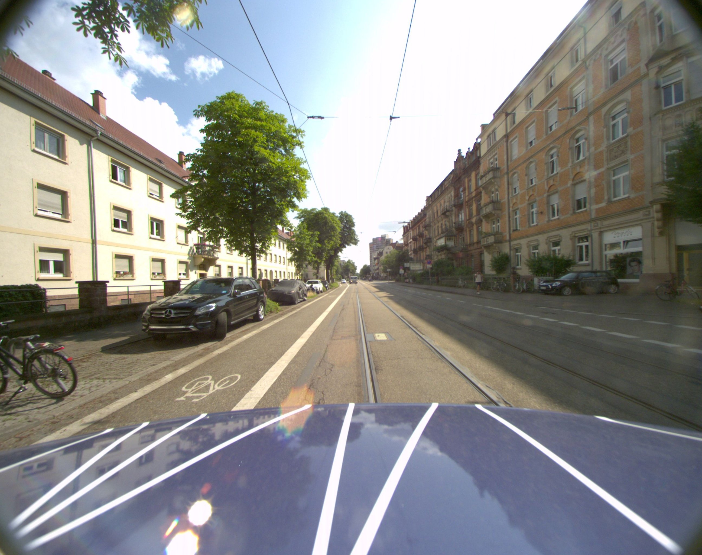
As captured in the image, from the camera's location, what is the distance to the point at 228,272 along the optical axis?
93.8ft

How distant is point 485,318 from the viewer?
29.4 feet

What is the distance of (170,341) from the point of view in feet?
23.5

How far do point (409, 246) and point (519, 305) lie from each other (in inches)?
2672

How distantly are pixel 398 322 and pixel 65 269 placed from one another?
17068 mm

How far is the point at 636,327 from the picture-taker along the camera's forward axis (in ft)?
22.8

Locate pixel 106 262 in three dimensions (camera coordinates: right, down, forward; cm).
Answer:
(-1464, -107, 1464)

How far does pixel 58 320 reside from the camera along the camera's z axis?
719 cm

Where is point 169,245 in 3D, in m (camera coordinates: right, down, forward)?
(-14.61, -2.80, 19.71)

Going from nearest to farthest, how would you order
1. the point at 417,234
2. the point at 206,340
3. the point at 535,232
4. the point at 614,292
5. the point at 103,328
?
the point at 206,340 → the point at 103,328 → the point at 614,292 → the point at 535,232 → the point at 417,234

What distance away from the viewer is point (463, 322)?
27.4 ft

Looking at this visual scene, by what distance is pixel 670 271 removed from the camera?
13748 millimetres

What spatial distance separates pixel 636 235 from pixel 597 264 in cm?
290

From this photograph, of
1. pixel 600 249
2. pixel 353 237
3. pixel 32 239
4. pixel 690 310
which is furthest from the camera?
pixel 353 237

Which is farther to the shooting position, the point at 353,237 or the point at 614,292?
the point at 353,237

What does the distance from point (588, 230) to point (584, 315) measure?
13.2 m

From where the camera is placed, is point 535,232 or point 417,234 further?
point 417,234

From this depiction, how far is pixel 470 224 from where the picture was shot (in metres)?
36.6

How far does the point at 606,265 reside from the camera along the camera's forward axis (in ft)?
56.0

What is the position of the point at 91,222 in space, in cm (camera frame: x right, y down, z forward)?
(-1468, -326, 1387)

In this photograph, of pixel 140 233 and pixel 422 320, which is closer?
pixel 422 320

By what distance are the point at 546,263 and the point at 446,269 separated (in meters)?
14.6

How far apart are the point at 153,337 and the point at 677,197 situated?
1837cm
